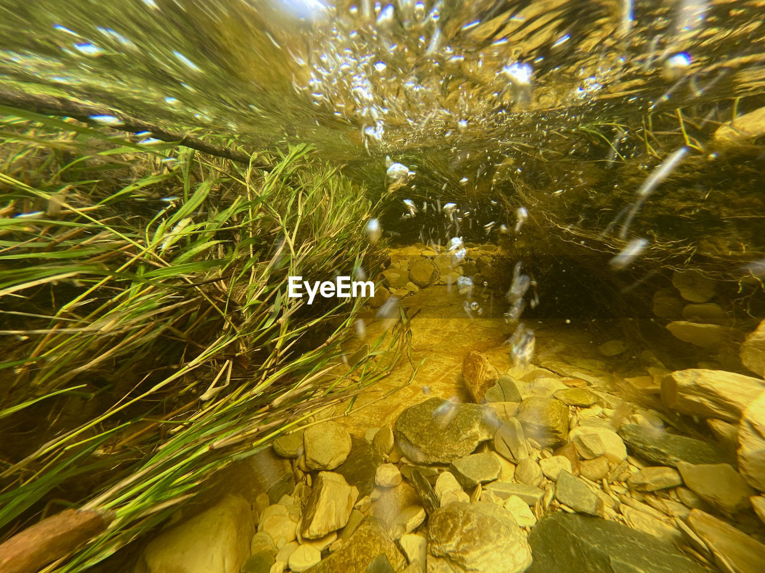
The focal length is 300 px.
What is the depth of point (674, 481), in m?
0.298
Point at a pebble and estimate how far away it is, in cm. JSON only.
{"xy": [718, 485], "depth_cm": 28.1}
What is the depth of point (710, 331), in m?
0.400
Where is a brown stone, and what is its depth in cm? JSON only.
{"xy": [478, 375], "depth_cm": 42.7}
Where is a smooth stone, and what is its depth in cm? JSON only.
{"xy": [669, 447], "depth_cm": 32.2}
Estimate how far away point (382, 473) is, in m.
0.355
